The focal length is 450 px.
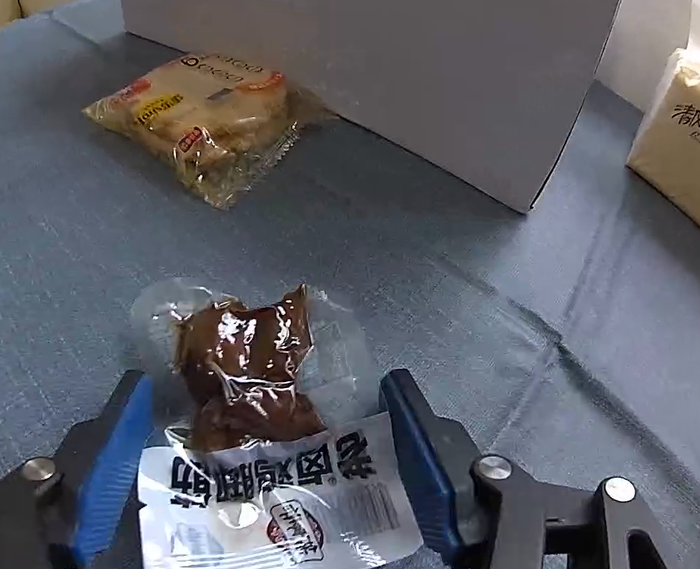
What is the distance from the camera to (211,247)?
0.509 ft

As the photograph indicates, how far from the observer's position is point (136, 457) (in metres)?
0.092

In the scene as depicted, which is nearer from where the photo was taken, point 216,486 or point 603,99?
point 216,486

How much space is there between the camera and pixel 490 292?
0.537ft

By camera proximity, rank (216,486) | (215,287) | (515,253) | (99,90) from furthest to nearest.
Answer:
(99,90), (515,253), (215,287), (216,486)

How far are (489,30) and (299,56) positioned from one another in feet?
0.317

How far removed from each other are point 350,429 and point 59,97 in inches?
9.10

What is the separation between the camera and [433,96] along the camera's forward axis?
0.179 metres

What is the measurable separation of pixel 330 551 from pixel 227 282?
92 millimetres

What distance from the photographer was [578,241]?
0.624 feet

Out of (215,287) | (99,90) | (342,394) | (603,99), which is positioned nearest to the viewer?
(342,394)

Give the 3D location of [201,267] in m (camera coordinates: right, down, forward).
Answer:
(-0.051, -0.006, 0.150)

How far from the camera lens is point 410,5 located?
0.504 ft

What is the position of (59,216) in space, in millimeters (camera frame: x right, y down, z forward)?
(-114, -27, 152)

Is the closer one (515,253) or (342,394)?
(342,394)

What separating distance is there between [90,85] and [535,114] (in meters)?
0.230

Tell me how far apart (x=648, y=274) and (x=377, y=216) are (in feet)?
0.456

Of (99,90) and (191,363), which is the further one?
(99,90)

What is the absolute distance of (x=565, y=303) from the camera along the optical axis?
0.167 metres

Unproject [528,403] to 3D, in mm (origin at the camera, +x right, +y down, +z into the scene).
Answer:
(61, 39, 139)

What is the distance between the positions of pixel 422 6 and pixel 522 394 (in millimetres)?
145

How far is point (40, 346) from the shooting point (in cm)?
12.0

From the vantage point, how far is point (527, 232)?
187 mm
